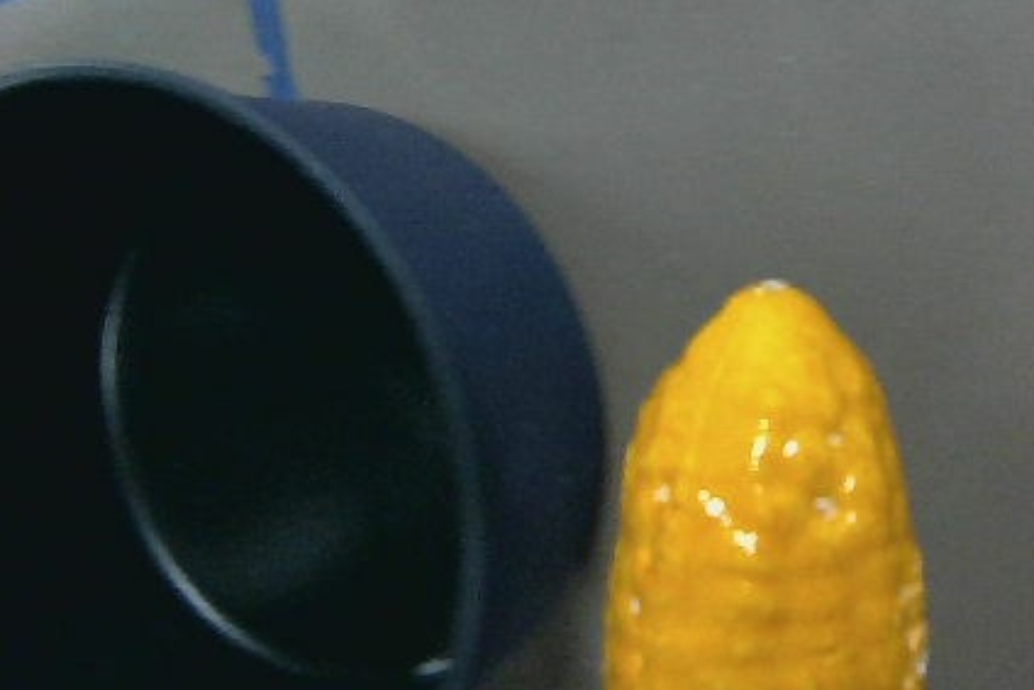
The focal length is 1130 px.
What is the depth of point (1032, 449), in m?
0.259
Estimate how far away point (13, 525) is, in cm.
30.7
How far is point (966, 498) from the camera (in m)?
0.264
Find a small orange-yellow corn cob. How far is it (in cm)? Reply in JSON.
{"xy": [771, 547], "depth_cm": 12.1}
